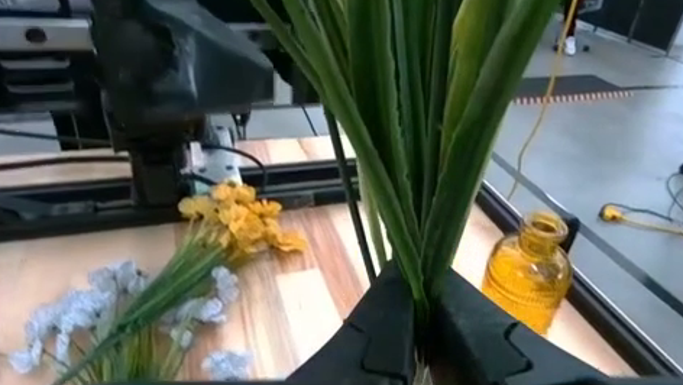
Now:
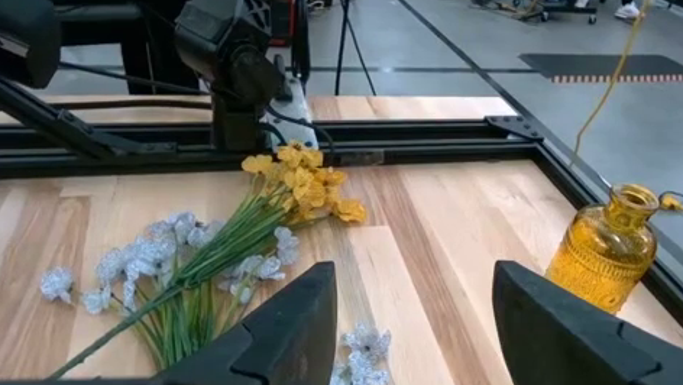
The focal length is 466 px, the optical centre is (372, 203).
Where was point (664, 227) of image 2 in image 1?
[609, 238]
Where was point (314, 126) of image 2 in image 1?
[241, 173]
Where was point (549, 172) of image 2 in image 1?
[477, 200]
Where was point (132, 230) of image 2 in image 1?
[44, 296]
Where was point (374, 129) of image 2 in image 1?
[304, 171]
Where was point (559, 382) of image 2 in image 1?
on the gripper
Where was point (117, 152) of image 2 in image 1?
[26, 216]
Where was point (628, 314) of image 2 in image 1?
[558, 337]
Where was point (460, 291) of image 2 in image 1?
hidden
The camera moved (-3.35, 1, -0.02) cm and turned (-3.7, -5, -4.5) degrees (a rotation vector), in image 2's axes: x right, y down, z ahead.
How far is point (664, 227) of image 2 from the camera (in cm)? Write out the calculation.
Match in image 1: (609, 238)
Lens distortion: small
Corrected for the turn = (609, 238) rotated by (3.7, 5, 4.5) degrees = (659, 230)
Parallax in x = 659 - 664 = -5 px, too small to triangulate
Depth ≈ 205.7 cm
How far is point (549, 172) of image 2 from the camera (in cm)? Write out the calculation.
Match in image 1: (477, 200)
Lens distortion: small
Corrected for the turn = (477, 200) rotated by (3.7, 5, 4.5) degrees = (522, 180)
Parallax in x = 522 - 549 = -27 px
Pixels from centre = 522 - 372 = 150 px
Depth = (focal length · move right - pixels from centre · move ahead) / parallax = (466 · (-3.35) - 150 · (-0.02)) / (-27) = (-1561.1 - (-3)) / (-27) = -1558.1 / (-27) = 57.7 cm
